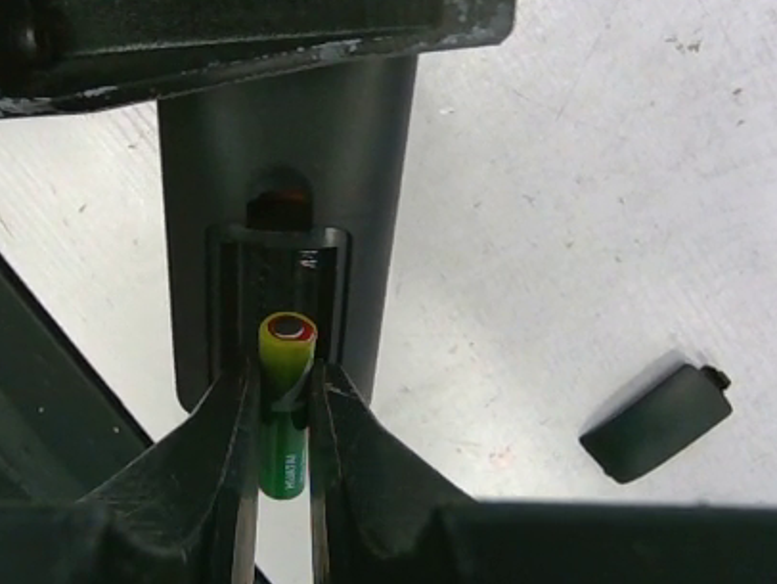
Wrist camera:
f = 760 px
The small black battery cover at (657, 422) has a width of 2.7 centimeters.
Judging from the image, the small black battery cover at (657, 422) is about 6.1 centimeters long.
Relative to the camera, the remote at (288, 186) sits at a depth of 13.8 centimeters.
